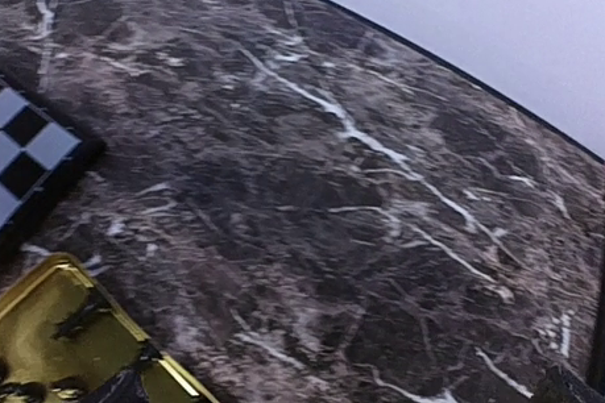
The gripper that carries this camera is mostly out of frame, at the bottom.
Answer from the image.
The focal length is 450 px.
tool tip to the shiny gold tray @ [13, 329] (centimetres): 25.6
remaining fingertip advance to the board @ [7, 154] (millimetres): 187
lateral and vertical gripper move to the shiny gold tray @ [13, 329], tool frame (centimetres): 21.3 left, 10.3 down
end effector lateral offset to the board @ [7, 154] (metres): 0.247 left
